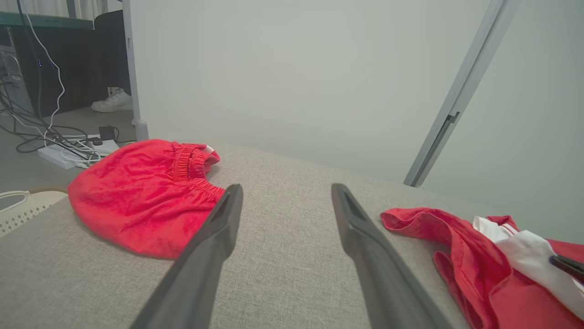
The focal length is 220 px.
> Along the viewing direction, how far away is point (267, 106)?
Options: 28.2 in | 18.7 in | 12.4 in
28.2 in
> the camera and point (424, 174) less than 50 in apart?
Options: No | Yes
Yes
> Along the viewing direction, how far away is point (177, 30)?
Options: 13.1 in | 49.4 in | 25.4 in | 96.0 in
25.4 in
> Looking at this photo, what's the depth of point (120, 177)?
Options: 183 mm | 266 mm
266 mm
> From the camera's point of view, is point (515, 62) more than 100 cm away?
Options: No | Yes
No
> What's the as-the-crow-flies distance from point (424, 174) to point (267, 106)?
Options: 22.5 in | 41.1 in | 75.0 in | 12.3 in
22.5 in
